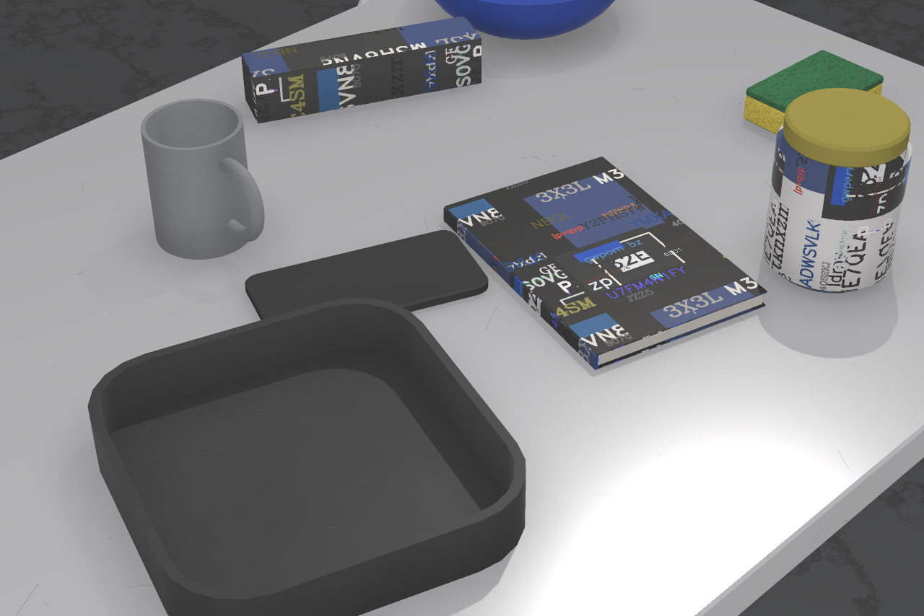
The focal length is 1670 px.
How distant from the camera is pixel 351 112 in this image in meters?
1.30

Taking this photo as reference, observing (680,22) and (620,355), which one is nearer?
(620,355)

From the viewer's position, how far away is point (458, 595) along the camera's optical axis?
887 mm

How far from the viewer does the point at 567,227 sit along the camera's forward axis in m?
1.15

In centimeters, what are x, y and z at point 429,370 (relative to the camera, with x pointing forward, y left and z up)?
(101.1, 1.9, -3.8)

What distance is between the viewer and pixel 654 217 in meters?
1.16

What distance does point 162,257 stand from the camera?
114.2cm

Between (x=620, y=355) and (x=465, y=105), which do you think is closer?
(x=620, y=355)

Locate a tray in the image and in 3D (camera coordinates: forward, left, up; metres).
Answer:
(307, 464), at (0.967, 0.090, -0.091)

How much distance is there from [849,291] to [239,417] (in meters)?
0.41

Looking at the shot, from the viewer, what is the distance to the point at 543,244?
113.0cm

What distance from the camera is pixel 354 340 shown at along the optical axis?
1051 millimetres

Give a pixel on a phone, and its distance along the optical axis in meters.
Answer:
(375, 276), 1.108 meters

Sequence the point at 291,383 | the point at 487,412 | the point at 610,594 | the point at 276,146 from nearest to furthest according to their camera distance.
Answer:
the point at 610,594 < the point at 487,412 < the point at 291,383 < the point at 276,146

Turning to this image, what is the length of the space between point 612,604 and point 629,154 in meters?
0.46

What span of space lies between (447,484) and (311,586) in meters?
0.13

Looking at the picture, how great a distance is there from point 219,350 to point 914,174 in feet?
1.76

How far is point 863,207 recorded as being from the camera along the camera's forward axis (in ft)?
3.46

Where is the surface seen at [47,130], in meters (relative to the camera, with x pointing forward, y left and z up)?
(2.938, 0.731, 0.314)
